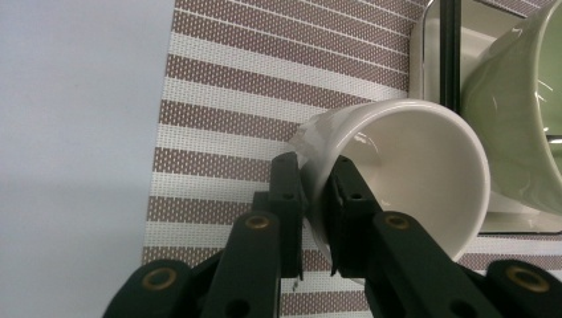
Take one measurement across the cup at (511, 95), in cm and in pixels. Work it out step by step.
Actual size: about 9.3 cm
Endpoints: (511, 28), (511, 198)
Size in pixels = 198 - 28 = 170 px
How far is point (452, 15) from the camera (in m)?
0.172
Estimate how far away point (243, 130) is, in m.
0.148
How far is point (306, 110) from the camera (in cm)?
16.1
